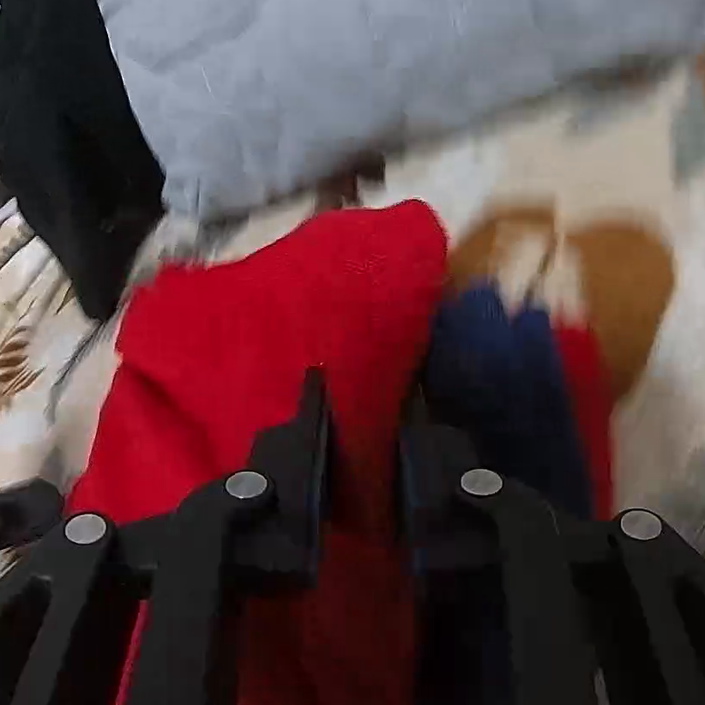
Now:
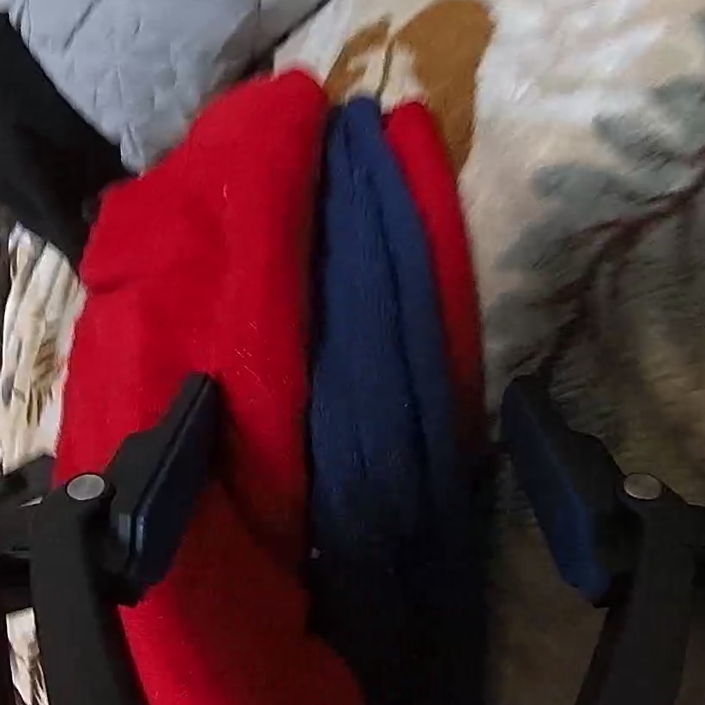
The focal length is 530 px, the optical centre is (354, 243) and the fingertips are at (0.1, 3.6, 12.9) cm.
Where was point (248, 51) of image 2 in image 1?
[360, 153]
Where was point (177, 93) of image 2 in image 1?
[269, 167]
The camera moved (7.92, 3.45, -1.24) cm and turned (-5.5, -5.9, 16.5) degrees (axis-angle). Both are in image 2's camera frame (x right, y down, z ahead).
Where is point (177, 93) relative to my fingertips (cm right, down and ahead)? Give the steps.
In image 1: (269, 167)
Lens distortion: too large to triangulate
Depth by eye: about 30.7 cm
Right of the camera: about -11.1 cm
Down from the camera: about -9.3 cm
From the fingertips = (right, down, depth) - fingertips = (-11.1, -9.3, 30.7) - (0.1, 3.6, 12.9) = (-11.2, -12.9, 17.8) cm
Between the fingers? no
